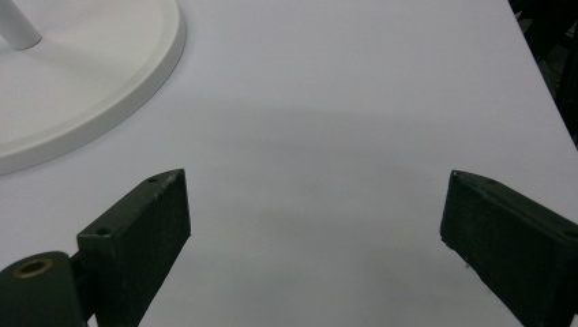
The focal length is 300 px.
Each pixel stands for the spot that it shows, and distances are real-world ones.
Prompt: I want to know how far the spot at (364, 162) is from the spot at (244, 160).
Response: Around 6 centimetres

Prompt: I want to know how far the spot at (382, 190) is from the spot at (97, 160).
Response: Around 14 centimetres

Prompt: I want to know how far the spot at (165, 151) is from the spot at (104, 26).
Response: Around 12 centimetres

